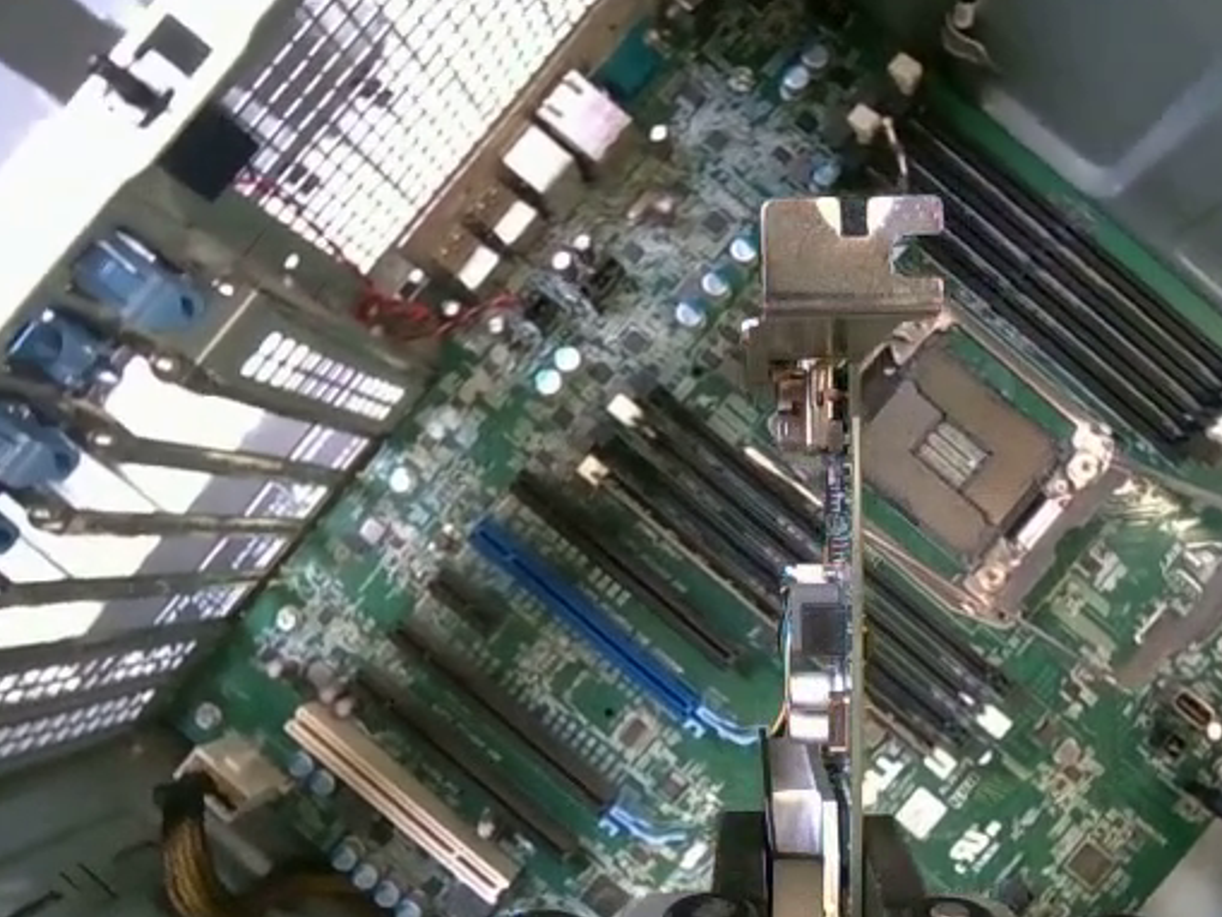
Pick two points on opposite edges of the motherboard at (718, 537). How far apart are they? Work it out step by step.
Physical span ≈ 28.8 cm
Opposite edges: (453, 334), (1163, 877)
Span in the image = sqrt((1163 - 453)^2 + (877 - 334)^2) = 894 px
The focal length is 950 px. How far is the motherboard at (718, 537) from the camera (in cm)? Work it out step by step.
Distance from the camera = focal length * physical span / span in the image = 950 * 28.8 / 894 = 30.6 cm
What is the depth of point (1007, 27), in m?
0.266
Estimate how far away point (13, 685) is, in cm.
22.2
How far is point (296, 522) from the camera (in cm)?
29.5
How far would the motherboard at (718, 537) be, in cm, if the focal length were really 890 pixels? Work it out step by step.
Distance from the camera = focal length * physical span / span in the image = 890 * 28.8 / 894 = 28.7 cm
